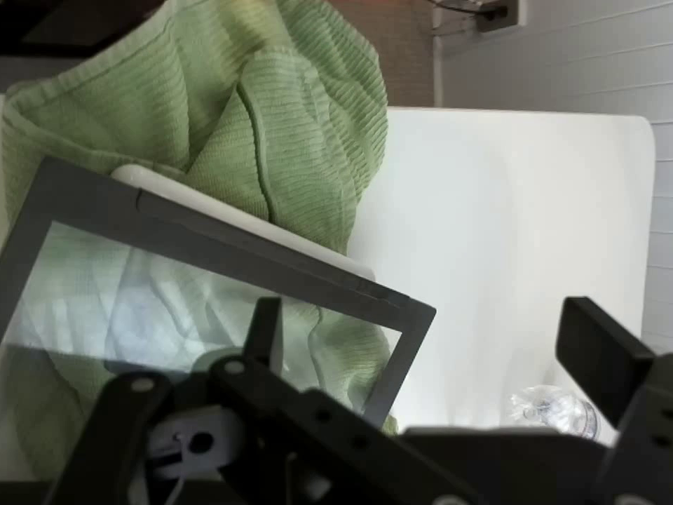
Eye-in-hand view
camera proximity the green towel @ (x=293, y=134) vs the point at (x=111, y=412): The point at (x=111, y=412).
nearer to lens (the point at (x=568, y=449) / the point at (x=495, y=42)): The point at (x=568, y=449).
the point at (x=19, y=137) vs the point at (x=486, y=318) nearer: The point at (x=19, y=137).
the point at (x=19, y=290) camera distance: 8.3 inches.
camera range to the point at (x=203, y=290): 10.6 inches.
